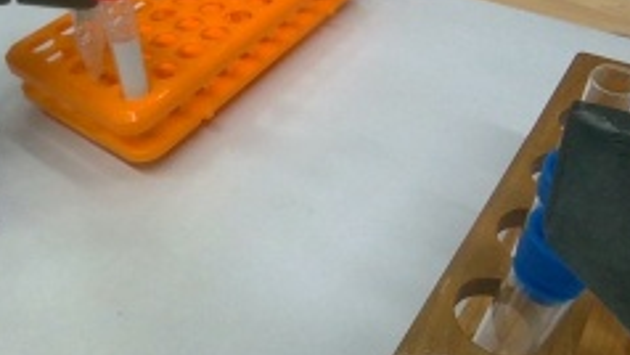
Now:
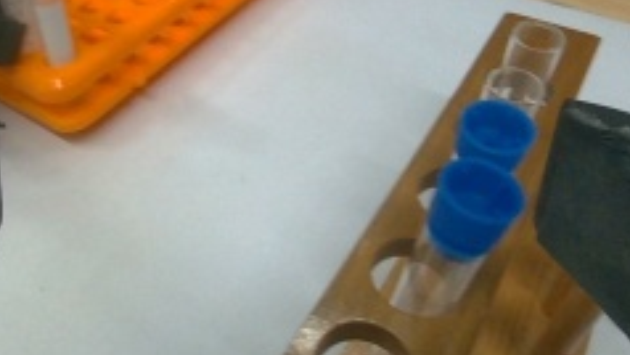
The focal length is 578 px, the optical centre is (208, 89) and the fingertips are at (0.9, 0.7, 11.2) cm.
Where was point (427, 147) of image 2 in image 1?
[504, 186]
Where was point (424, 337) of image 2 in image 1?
out of view
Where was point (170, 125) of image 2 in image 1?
[238, 157]
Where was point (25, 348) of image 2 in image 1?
out of view
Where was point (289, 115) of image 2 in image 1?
[355, 148]
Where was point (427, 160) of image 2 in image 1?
[504, 200]
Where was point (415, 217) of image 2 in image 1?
[496, 257]
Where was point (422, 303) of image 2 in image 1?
[506, 343]
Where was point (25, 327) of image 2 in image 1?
[104, 349]
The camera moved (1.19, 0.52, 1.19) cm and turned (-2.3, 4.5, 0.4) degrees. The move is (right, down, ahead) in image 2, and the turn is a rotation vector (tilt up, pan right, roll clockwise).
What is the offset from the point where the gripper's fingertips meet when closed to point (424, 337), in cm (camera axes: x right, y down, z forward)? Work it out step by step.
Same point in image 1: out of view, so can't triangulate
Estimated depth ≈ 13.4 cm
Right of the camera = (x - centre x) · depth / focal length = (424 - 208) · 13.4 / 578 = 5.0 cm
Down from the camera = (y - centre y) · depth / focal length = (337 - 89) · 13.4 / 578 = 5.7 cm
From the fingertips = (right, down, depth) - fingertips = (5.0, 5.7, 13.4) - (0.9, 0.7, 11.2) = (4.1, 5.0, 2.2) cm
Between the fingers? no
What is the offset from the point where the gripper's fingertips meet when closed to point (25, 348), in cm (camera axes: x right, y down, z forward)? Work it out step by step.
Same point in image 1: out of view, so can't triangulate
Estimated depth ≈ 22.8 cm
Right of the camera = (x - centre x) · depth / focal length = (25 - 208) · 22.8 / 578 = -7.2 cm
Down from the camera = (y - centre y) · depth / focal length = (348 - 89) · 22.8 / 578 = 10.2 cm
From the fingertips = (right, down, depth) - fingertips = (-7.2, 10.2, 22.8) - (0.9, 0.7, 11.2) = (-8.1, 9.5, 11.6) cm
Between the fingers? no
